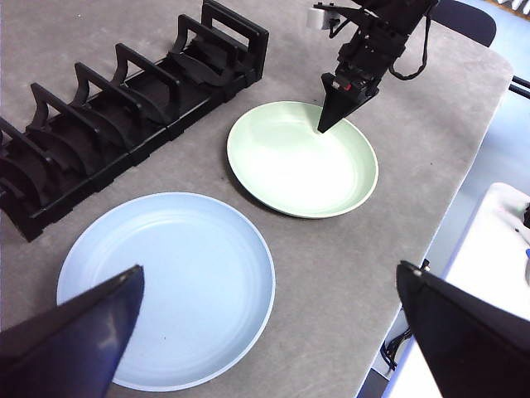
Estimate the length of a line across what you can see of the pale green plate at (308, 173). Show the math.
Physical span ≈ 20.0 cm
Edge pixels: (234, 125), (370, 195)
Span in pixels = √((370 − 234)² + (195 − 125)²) = 153 px
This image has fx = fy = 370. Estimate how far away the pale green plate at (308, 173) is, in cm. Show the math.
Distance = focal length × physical span / span in pixels = 370 × 20.0 / 153 = 48.4 cm
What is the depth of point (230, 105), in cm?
55.8
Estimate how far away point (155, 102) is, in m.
0.50
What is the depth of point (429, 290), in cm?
11.0
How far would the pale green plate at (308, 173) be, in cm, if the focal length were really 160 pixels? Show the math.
Distance = focal length × physical span / span in pixels = 160 × 20.0 / 153 = 20.9 cm
